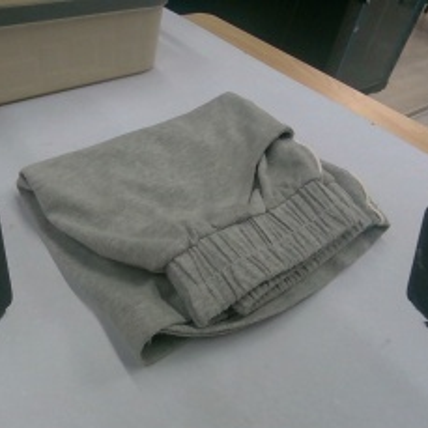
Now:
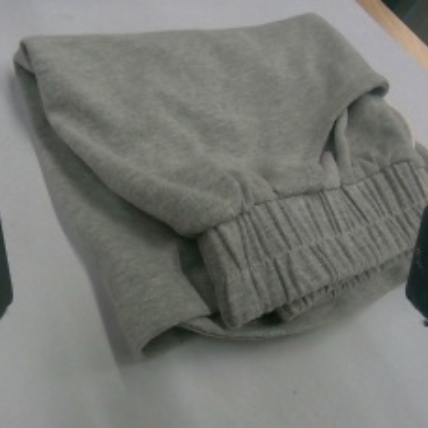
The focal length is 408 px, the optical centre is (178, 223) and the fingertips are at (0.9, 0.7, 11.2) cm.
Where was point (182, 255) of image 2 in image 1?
[159, 287]
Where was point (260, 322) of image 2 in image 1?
[224, 318]
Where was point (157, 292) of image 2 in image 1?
[143, 312]
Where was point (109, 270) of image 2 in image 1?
[109, 308]
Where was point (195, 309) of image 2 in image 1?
[172, 318]
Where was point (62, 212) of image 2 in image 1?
[70, 278]
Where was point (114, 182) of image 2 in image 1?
[100, 248]
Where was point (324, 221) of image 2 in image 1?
[256, 238]
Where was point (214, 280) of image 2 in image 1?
[182, 296]
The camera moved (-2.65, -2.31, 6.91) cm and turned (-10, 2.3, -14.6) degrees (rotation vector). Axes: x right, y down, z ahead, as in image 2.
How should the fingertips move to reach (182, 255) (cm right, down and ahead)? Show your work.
Match in image 1: (159, 287)
Lens distortion: small
Corrected for the turn = (159, 287) rotated by (10, -2.3, 14.6) degrees = (137, 207)
Disparity in y = 207 - 255 = -48 px
Pixels from centre = 207 - 223 = -16 px
Depth = (focal length * move down - pixels from centre * move ahead) / disparity = (408 * (-2.31) - (-16) * 6.91) / (-48) = (-942.48 - (-110.56)) / (-48) = -831.92 / (-48) = 17.3 cm
Right of the camera = (x - centre x) * depth / focal length = (182 - 178) * 17.3 / 408 = 0.2 cm
Down from the camera = (y - centre y) * depth / focal length = (255 - 223) * 17.3 / 408 = 1.4 cm
Offset = (right, down, depth) - fingertips = (0.2, 1.4, 17.3) - (0.9, 0.7, 11.2) = (-0.7, 0.7, 6.1) cm
Between the fingers? no
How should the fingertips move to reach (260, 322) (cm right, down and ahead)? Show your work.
Match in image 1: (224, 318)
Lens distortion: small
Corrected for the turn = (224, 318) rotated by (10, -2.3, 14.6) degrees = (191, 252)
Disparity in y = 252 - 322 = -70 px
Pixels from centre = 252 - 223 = 29 px
Depth = (focal length * move down - pixels from centre * move ahead) / disparity = (408 * (-2.31) - 29 * 6.91) / (-70) = (-942.48 - 200.39) / (-70) = -1142.87 / (-70) = 16.3 cm
Right of the camera = (x - centre x) * depth / focal length = (260 - 178) * 16.3 / 408 = 3.3 cm
Down from the camera = (y - centre y) * depth / focal length = (322 - 223) * 16.3 / 408 = 4.0 cm
Offset = (right, down, depth) - fingertips = (3.3, 4.0, 16.3) - (0.9, 0.7, 11.2) = (2.4, 3.3, 5.1) cm
Between the fingers? no
